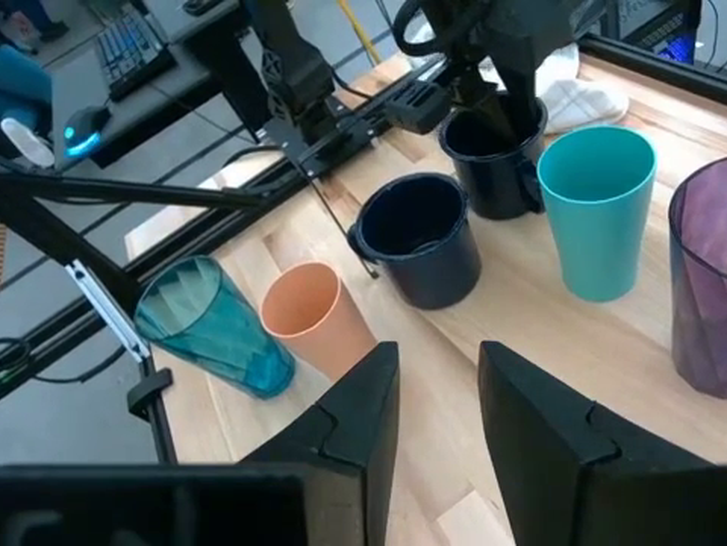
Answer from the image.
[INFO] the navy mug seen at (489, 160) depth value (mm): 437
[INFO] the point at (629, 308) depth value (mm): 390
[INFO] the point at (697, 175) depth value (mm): 254
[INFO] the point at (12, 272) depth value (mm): 2846
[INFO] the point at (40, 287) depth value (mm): 2650
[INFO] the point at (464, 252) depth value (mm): 423
